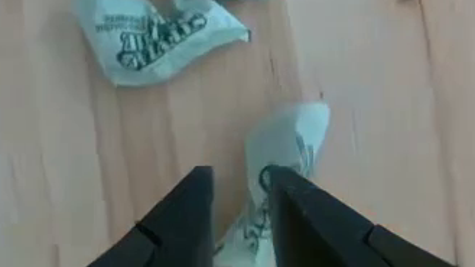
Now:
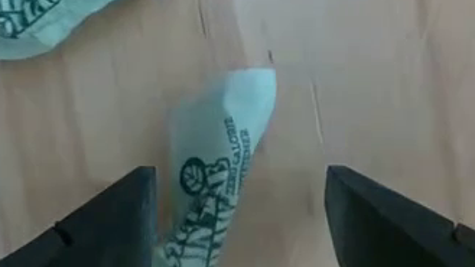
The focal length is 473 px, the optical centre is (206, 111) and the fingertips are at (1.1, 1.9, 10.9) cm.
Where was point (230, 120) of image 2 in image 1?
[300, 139]
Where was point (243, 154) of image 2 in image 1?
[309, 162]
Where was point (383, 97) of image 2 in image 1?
[402, 129]
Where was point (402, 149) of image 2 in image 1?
[414, 167]
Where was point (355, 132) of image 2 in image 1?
[383, 153]
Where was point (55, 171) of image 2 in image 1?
[153, 170]
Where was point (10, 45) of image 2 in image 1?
[132, 75]
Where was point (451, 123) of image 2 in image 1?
[449, 151]
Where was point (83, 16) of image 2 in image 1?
[191, 57]
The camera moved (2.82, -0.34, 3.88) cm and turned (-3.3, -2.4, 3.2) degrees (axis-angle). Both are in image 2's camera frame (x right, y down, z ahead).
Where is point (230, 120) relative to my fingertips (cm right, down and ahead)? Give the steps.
In image 1: (300, 139)
Lens distortion: small
Without the rotation = (300, 139) rotated by (3.3, 2.4, -3.2) degrees = (321, 106)
Shift in x = 321 − 230 = 91 px
Pixels from centre = 321 − 206 = 115 px
Depth = (focal length × move right − pixels from centre × move ahead) ÷ shift = (473 × 2.82 − 115 × 3.88) ÷ 91 = (1333.86 − 446.2) ÷ 91 = 887.66 ÷ 91 = 9.8 cm
Right of the camera = (x − centre x) × depth ÷ focal length = (230 − 206) × 9.8 ÷ 473 = 0.5 cm
Down from the camera = (y − centre y) × depth ÷ focal length = (120 − 111) × 9.8 ÷ 473 = 0.2 cm
Offset = (right, down, depth) − fingertips = (0.5, 0.2, 9.8) − (1.1, 1.9, 10.9) = (-0.6, -1.7, -1.1) cm
Would the fingertips close on that exact spot? no
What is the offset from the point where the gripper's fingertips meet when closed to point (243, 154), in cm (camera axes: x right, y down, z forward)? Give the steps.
In image 1: (309, 162)
Lens distortion: small
Without the rotation = (309, 162) rotated by (3.3, 2.4, -3.2) degrees = (331, 129)
Shift in x = 331 − 243 = 88 px
Pixels from centre = 331 − 206 = 125 px
Depth = (focal length × move right − pixels from centre × move ahead) ÷ shift = (473 × 2.82 − 125 × 3.88) ÷ 88 = (1333.86 − 485) ÷ 88 = 848.86 ÷ 88 = 9.6 cm
Right of the camera = (x − centre x) × depth ÷ focal length = (243 − 206) × 9.6 ÷ 473 = 0.8 cm
Down from the camera = (y − centre y) × depth ÷ focal length = (154 − 111) × 9.6 ÷ 473 = 0.9 cm
Offset = (right, down, depth) − fingertips = (0.8, 0.9, 9.6) − (1.1, 1.9, 10.9) = (-0.3, -1.0, -1.3) cm
Would the fingertips close on that exact spot? maybe
